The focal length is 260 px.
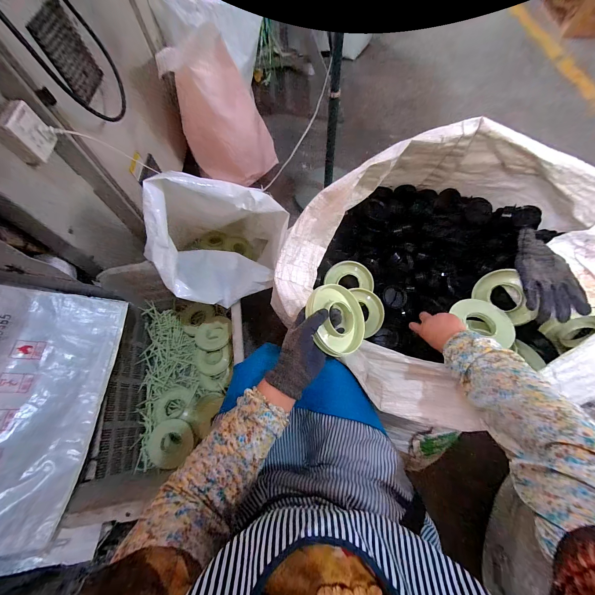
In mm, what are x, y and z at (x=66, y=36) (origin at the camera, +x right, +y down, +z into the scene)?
(-527, -595, 589)

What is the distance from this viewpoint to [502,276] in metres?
0.613

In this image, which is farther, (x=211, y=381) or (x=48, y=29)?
(x=211, y=381)

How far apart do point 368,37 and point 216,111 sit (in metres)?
1.661

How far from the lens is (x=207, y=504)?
31.2 cm

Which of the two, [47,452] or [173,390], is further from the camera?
[173,390]

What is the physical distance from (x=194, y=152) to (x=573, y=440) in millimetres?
1447

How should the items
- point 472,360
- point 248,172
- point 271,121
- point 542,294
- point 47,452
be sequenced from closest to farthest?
point 472,360 → point 542,294 → point 47,452 → point 248,172 → point 271,121

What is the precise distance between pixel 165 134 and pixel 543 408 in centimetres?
138.3

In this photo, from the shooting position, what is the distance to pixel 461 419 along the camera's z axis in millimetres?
452

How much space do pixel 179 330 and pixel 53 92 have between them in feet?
2.361

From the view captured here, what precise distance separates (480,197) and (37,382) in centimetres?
126.4

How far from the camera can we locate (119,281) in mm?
857

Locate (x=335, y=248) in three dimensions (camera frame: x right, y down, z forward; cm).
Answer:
(10.9, -14.0, 74.1)

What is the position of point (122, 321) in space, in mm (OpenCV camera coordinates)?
(-526, 72, 776)

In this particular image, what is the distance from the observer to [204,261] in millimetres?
789

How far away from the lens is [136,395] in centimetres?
84.4

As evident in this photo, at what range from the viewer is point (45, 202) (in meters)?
0.696

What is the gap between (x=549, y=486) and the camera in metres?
0.249

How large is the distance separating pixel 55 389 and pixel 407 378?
0.856 meters

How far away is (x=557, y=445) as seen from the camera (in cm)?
26.6

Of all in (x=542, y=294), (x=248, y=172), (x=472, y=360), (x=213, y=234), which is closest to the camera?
(x=472, y=360)
